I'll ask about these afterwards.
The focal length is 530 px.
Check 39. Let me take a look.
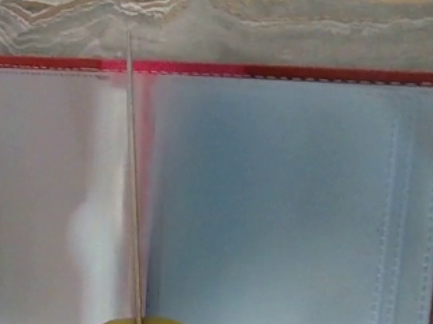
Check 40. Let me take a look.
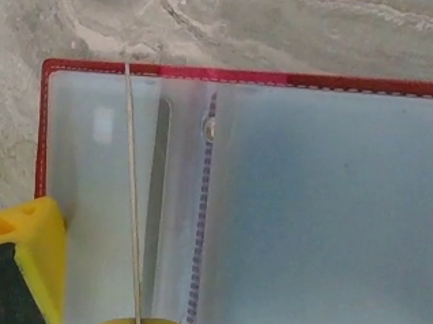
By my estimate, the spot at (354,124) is 12.0 centimeters from the camera.
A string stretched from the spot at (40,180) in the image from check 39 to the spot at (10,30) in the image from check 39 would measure 5.0 centimeters.
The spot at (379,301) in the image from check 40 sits 11.8 centimeters from the camera.
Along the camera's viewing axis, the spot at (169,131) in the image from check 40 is 15.2 centimeters out.
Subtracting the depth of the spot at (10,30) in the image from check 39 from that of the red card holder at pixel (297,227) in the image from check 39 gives -3.3 centimeters.
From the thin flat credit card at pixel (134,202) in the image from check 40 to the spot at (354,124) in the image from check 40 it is 6.8 centimeters.
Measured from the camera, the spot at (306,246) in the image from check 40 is 12.7 centimeters away.
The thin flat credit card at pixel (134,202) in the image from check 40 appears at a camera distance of 15.7 centimeters.
